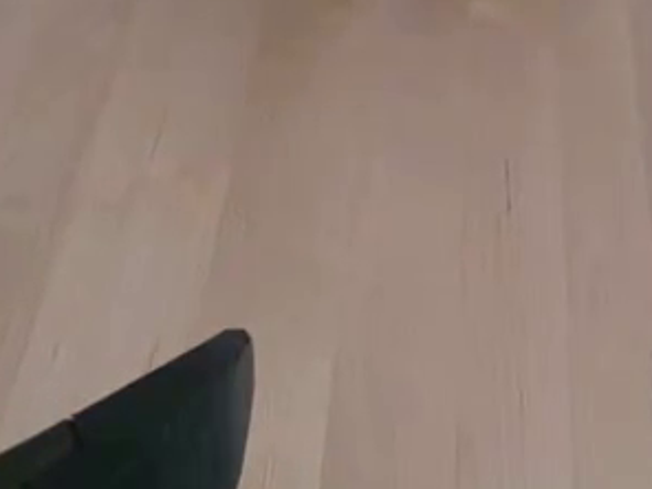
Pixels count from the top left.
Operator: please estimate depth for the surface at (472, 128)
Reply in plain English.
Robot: Roughly 306 mm from the viewpoint.
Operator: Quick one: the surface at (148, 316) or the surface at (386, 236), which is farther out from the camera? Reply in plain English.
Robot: The surface at (386, 236) is the more distant one.
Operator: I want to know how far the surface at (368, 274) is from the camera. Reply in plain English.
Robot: Roughly 260 mm from the viewpoint.
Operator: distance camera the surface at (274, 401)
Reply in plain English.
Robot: Roughly 229 mm.
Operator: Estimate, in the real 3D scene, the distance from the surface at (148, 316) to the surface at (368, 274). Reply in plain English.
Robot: About 78 mm.
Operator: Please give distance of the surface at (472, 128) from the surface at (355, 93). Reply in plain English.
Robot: ~54 mm
